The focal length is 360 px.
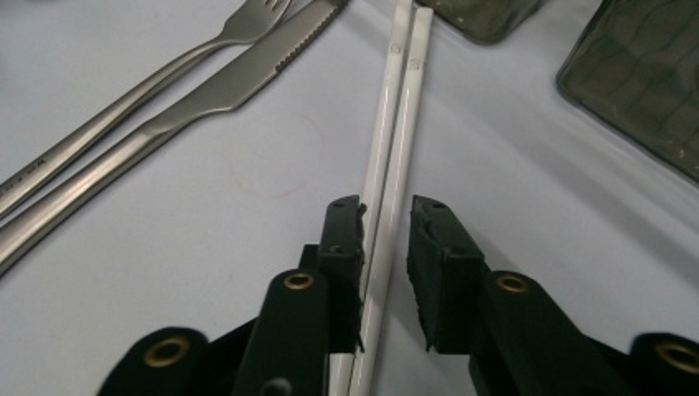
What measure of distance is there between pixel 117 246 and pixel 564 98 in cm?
18.2

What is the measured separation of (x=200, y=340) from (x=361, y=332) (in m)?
0.07

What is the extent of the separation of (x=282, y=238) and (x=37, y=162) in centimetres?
11.6

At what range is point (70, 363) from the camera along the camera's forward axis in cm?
12.1

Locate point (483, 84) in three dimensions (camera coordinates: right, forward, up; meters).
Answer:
(0.055, 0.145, 0.046)

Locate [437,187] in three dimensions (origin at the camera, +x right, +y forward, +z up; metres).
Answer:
(0.032, 0.131, 0.004)

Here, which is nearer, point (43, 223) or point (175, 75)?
point (43, 223)

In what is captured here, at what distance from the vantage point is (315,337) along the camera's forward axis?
0.06m

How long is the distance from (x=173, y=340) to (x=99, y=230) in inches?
4.17

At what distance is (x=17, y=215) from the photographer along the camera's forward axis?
5.72 inches

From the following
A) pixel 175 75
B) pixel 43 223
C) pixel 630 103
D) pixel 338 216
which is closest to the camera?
pixel 338 216

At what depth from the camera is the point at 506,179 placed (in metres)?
0.13

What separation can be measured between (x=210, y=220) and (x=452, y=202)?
90mm

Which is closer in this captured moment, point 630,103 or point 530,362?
point 530,362

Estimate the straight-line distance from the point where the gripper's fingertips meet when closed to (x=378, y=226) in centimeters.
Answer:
1.5

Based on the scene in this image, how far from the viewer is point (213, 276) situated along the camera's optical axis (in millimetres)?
127

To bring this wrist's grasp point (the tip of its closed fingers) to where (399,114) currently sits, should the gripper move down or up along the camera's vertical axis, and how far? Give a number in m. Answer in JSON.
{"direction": "up", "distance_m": 0.040}

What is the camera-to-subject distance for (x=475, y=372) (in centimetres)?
7.0

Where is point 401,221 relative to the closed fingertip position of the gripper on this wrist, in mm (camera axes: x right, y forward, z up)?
(10, 16, -2)

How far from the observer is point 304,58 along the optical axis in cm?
15.9

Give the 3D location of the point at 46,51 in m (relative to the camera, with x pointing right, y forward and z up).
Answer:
(-0.154, 0.181, 0.074)

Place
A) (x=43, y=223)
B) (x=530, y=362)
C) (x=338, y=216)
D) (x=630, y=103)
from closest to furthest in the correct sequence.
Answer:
(x=530, y=362) → (x=338, y=216) → (x=630, y=103) → (x=43, y=223)

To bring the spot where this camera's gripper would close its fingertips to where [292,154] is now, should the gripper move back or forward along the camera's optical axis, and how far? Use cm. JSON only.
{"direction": "forward", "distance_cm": 2.9}

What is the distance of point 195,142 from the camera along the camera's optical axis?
14.9 centimetres

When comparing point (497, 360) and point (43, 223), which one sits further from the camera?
point (43, 223)

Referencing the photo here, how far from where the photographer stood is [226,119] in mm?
152

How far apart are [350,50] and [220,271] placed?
10.7 centimetres
